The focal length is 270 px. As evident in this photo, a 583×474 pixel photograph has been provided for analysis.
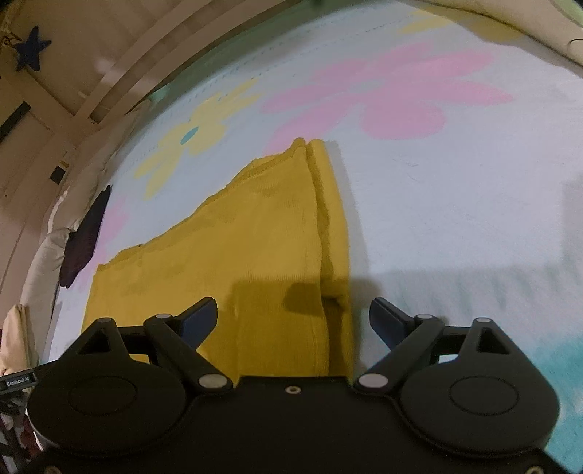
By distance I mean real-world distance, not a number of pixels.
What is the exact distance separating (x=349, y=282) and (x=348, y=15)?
22.94 inches

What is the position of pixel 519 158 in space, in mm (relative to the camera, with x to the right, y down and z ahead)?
(161, -61, 139)

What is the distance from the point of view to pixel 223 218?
0.743 feet

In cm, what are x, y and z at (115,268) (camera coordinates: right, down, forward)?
(-26.3, 3.6, 33.2)

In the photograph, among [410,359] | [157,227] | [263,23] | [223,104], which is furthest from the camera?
[263,23]

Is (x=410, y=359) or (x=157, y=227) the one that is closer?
(x=410, y=359)

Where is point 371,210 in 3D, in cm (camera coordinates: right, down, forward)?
(5.4, -2.4, 18.7)

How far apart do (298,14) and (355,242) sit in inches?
30.82

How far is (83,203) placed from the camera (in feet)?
2.213

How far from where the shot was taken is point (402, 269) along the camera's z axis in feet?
0.509

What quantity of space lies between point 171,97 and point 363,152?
0.825m

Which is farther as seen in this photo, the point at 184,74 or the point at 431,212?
the point at 184,74

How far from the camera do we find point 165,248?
267 millimetres

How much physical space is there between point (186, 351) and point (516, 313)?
154mm

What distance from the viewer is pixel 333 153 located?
0.775ft

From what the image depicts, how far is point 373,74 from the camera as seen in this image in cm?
27.0

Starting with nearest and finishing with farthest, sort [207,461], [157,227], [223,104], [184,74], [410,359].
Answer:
[207,461]
[410,359]
[157,227]
[223,104]
[184,74]

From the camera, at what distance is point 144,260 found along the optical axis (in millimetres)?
284

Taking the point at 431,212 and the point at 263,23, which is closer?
the point at 431,212

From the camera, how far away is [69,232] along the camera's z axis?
2.047 ft

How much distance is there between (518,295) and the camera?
0.359 feet

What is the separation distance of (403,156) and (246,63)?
53.3 centimetres

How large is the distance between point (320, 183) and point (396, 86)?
0.516 ft
